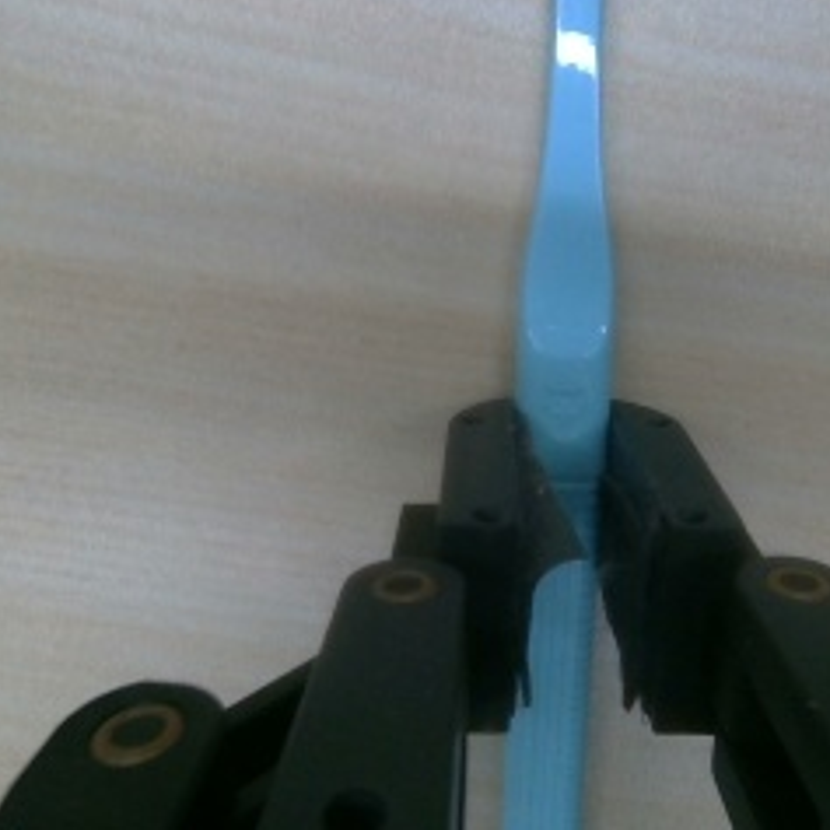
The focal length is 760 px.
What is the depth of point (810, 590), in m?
0.069
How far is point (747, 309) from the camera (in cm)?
10.8
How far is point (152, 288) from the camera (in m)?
0.112
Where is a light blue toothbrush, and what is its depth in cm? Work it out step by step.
Position in the image: (565, 341)
Endpoints: (522, 407), (606, 412)
Apparent size = sqrt((606 - 522)^2 + (412 - 407)^2) = 84 px
True size: about 1.0 cm
Distance from the camera = focal length * true size / apparent size = 760 * 1.0 / 84 = 9.0 cm
